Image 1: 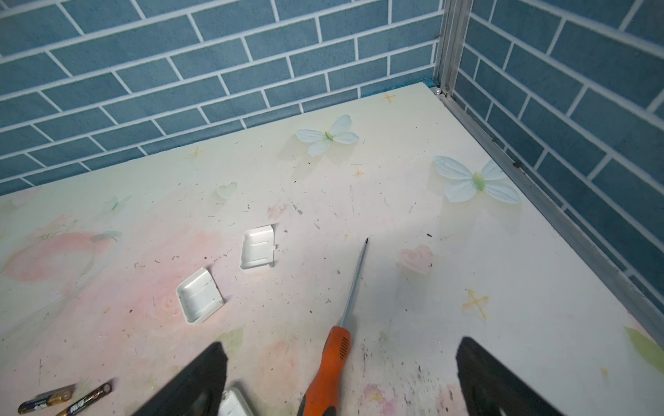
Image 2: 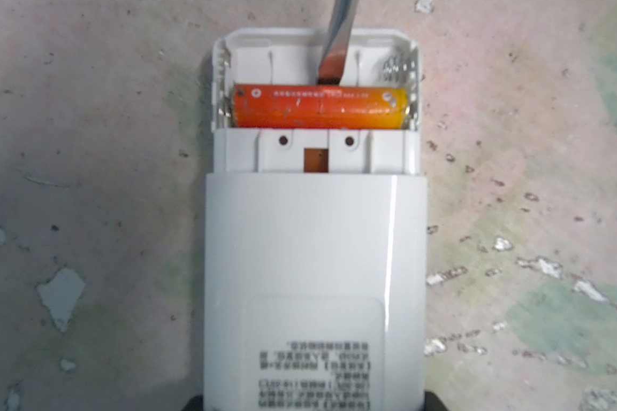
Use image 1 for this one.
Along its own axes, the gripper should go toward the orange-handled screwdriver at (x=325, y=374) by 0.8 centimetres left and 10.1 centimetres down.
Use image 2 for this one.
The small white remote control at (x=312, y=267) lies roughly 3.9 centimetres from the fingertips.
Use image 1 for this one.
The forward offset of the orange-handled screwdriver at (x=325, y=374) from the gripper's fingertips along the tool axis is 5.3 centimetres.
